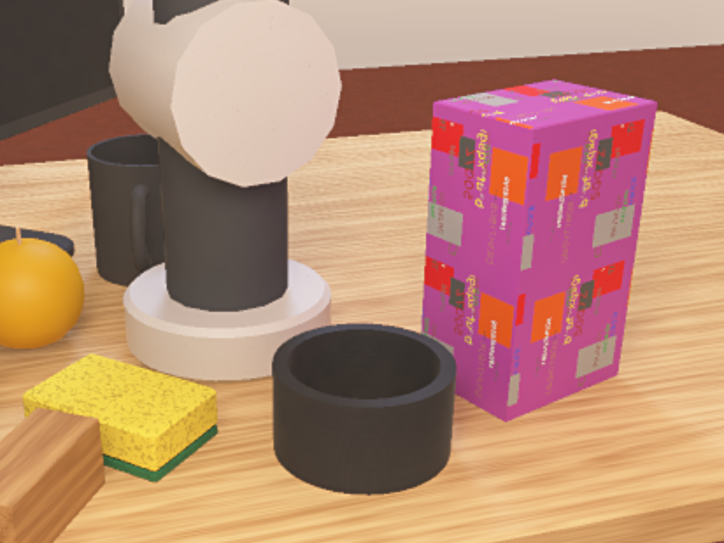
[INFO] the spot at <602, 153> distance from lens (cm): 53.2
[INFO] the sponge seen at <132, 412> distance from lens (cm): 49.8
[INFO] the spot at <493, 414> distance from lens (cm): 56.0
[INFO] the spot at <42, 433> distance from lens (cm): 45.9
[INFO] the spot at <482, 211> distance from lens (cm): 53.2
